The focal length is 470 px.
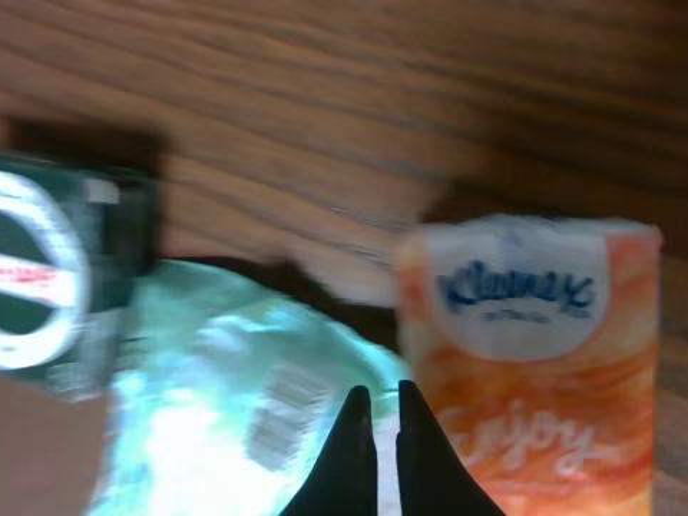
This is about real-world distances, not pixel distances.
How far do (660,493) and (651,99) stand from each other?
9.8cm

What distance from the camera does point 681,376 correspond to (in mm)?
108

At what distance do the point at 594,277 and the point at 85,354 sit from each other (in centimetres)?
12.6

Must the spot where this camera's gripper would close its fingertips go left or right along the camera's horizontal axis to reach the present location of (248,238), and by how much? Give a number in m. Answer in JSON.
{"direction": "left", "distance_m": 0.033}

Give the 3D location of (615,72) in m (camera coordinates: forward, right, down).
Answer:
(0.104, 0.064, -0.043)

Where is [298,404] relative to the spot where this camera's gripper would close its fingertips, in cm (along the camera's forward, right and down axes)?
(1.7, -1.6, 0.0)

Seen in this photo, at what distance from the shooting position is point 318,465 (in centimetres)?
6.5

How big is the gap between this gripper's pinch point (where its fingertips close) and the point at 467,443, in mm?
20

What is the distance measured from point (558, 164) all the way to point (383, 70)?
50mm

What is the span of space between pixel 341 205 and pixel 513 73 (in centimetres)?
5.5

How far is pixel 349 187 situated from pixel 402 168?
1.5 cm

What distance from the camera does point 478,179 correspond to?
0.116m

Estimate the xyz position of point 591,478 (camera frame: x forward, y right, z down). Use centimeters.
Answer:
(8.7, 4.8, 4.3)

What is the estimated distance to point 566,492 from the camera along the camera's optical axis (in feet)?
0.289

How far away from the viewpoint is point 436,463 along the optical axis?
0.063 m

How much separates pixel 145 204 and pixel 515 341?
0.107 metres

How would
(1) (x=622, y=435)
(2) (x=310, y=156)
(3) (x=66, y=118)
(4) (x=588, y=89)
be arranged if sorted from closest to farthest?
1. (1) (x=622, y=435)
2. (4) (x=588, y=89)
3. (2) (x=310, y=156)
4. (3) (x=66, y=118)

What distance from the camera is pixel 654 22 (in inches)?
3.94

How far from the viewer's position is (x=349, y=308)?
0.130 meters

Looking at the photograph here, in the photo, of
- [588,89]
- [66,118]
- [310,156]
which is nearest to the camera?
[588,89]

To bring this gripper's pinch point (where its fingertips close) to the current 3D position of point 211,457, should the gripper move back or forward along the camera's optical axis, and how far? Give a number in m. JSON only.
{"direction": "forward", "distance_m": 0.017}

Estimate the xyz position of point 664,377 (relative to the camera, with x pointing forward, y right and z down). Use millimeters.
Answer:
(109, 79, 30)

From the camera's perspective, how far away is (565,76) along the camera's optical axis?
0.107 meters

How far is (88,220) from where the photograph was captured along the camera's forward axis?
0.121 meters

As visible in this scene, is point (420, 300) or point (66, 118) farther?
point (66, 118)

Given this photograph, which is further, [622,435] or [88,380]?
[88,380]

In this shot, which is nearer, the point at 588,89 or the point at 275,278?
the point at 588,89
